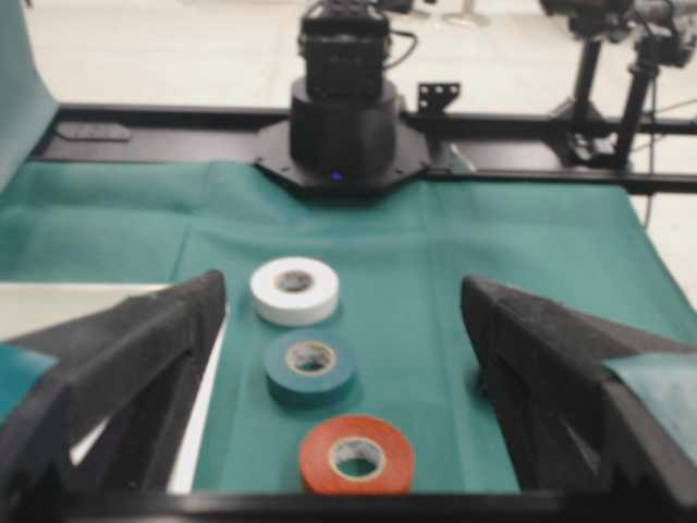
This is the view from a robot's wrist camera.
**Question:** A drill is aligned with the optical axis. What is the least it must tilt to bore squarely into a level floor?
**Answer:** about 56 deg

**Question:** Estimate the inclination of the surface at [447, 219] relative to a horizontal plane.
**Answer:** about 0 deg

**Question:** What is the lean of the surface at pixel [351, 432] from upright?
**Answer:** about 81 deg

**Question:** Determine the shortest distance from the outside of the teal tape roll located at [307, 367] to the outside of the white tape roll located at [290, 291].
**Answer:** about 30 millimetres

